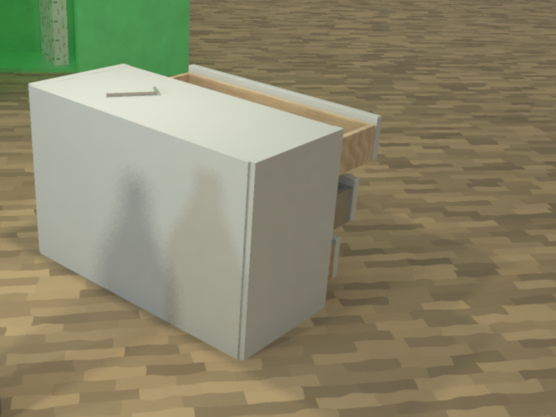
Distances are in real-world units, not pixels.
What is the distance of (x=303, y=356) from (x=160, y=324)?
0.635 ft

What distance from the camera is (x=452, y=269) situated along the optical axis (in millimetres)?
1227

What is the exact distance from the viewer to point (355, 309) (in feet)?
3.609

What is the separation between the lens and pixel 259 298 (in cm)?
95.4

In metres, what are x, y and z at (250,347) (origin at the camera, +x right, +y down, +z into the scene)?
(-0.034, 0.171, 0.972)

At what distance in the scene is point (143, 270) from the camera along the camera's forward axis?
1037 millimetres

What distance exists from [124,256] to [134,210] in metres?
0.078

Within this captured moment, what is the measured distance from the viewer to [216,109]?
1.029 meters

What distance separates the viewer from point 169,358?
3.160ft

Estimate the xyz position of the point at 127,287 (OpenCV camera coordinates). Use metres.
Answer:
(-0.205, 0.108, 1.069)

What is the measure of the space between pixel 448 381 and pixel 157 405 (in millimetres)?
352

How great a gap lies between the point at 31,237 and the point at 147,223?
314 millimetres

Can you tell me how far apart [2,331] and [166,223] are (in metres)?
0.252

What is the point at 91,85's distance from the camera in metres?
1.092

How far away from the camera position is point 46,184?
3.670 ft

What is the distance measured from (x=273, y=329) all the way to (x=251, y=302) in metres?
0.078

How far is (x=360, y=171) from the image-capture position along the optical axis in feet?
5.179

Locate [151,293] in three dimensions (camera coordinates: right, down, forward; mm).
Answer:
(-167, 112, 1040)
